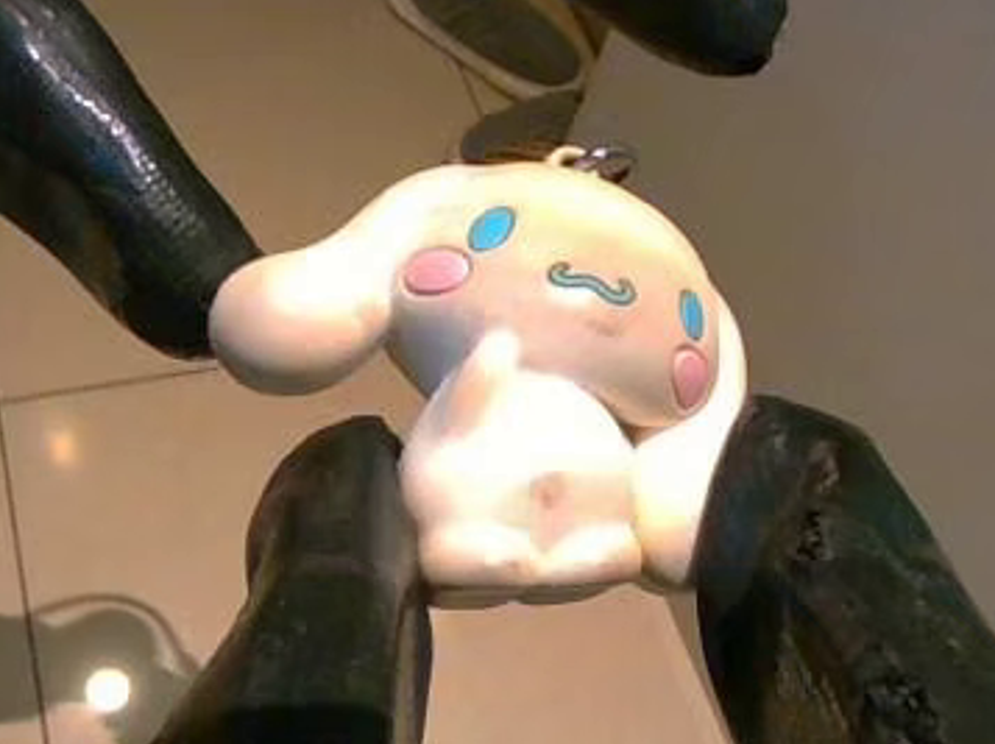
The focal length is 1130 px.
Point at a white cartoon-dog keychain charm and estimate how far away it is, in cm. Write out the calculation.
Location: (530, 358)
Opposite edges: (364, 206), (692, 552)
Size in the image = √((692 - 364)² + (552 - 206)²) = 477 px
Actual size ≈ 4.0 cm
Depth = focal length · actual size / size in the image = 1130 · 4.0 / 477 = 9.5 cm
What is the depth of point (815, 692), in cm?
6.9
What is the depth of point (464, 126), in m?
1.20
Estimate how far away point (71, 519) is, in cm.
90.5
